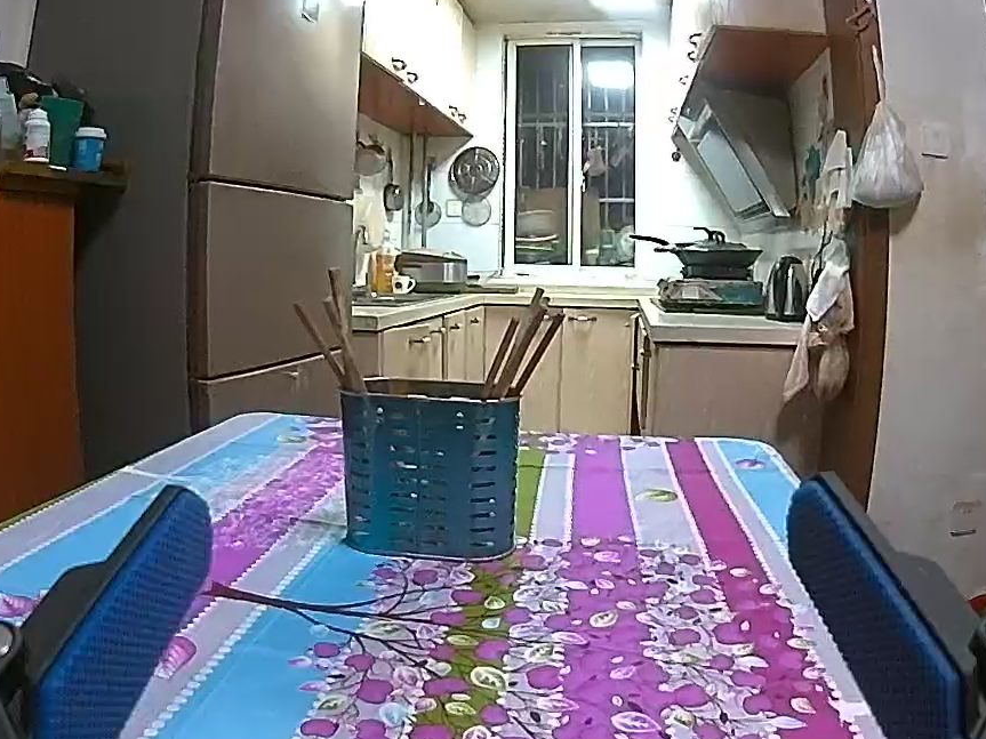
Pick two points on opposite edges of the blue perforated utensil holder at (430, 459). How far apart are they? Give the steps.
True span ≈ 14.0 cm
Edges: (346, 467), (515, 472)
Span in pixels = sqrt((515 - 346)^2 + (472 - 467)^2) = 169 px
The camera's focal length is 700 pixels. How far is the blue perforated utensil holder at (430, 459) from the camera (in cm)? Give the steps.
Distance = focal length * true span / span in pixels = 700 * 14.0 / 169 = 58.0 cm
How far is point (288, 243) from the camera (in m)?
1.371
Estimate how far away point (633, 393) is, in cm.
306.5
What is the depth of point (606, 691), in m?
0.367
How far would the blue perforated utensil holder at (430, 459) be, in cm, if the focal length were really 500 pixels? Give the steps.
Distance = focal length * true span / span in pixels = 500 * 14.0 / 169 = 41.4 cm
